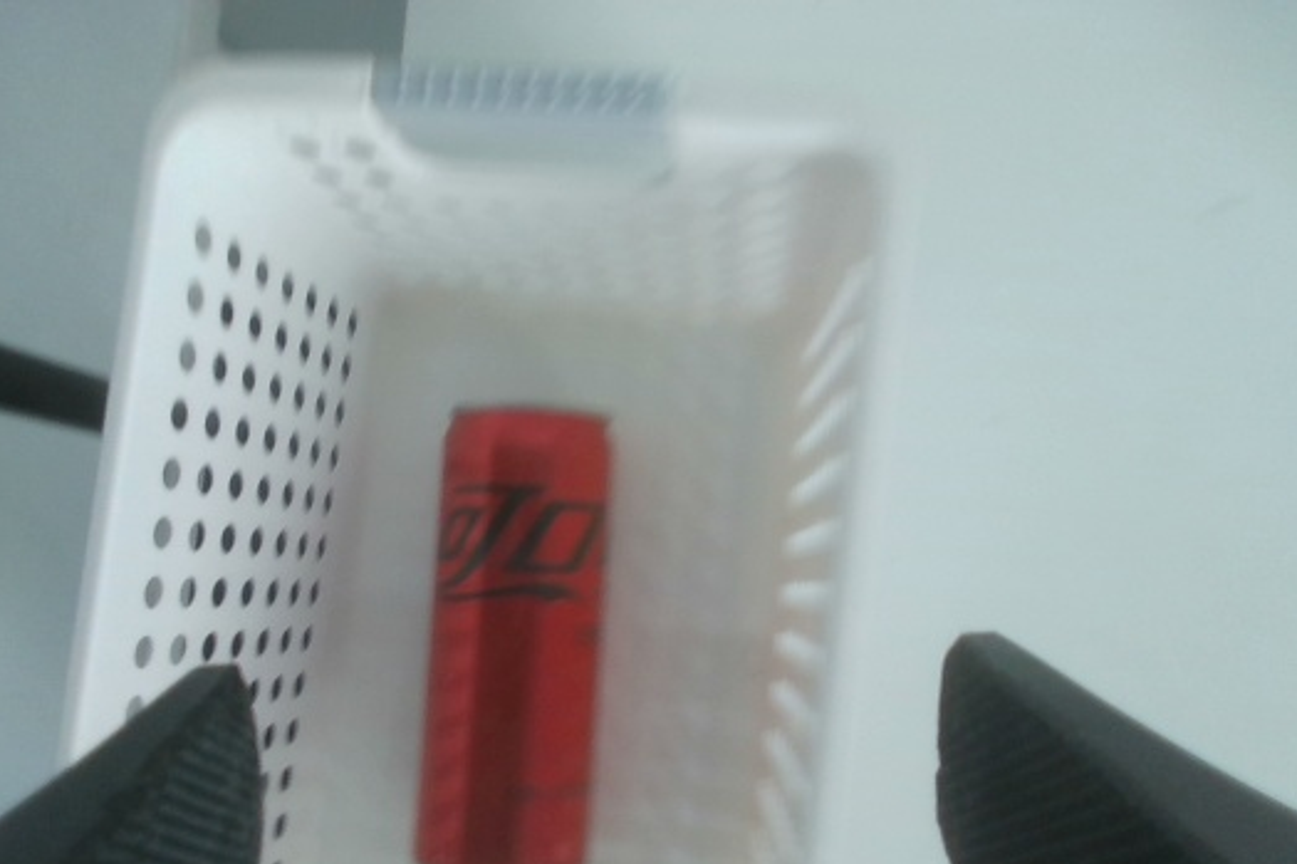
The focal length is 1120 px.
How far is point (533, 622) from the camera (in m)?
0.318
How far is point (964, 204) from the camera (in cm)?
37.8
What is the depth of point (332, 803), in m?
0.378
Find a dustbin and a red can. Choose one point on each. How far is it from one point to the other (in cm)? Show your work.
Dustbin: pixel (231, 446), depth: about 29.9 cm
Red can: pixel (518, 647), depth: about 31.6 cm
Offset in the image plane: about 9.4 cm
Depth offset = 31.6 - 29.9 = 1.7 cm
Distance = sqrt(offset in the image plane^2 + depth offset^2) = sqrt(9.4^2 + 1.7^2) = 9.6 cm
